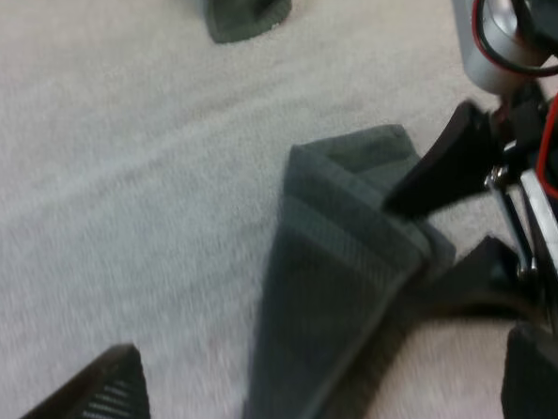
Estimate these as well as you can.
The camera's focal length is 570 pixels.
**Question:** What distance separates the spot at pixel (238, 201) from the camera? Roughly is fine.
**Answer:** I'd say 48 cm.

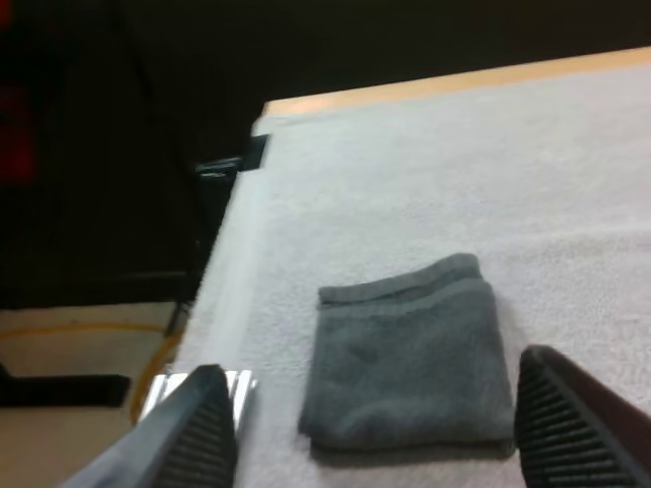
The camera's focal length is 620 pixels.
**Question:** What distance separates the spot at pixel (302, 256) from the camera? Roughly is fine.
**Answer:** I'd say 58 cm.

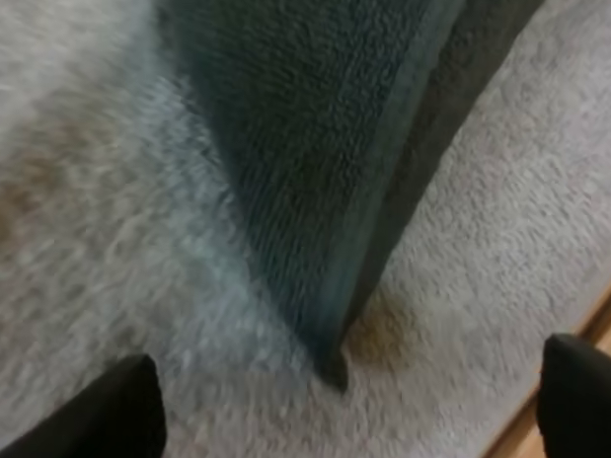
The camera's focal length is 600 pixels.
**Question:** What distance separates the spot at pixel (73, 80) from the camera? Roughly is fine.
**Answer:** I'd say 15 cm.

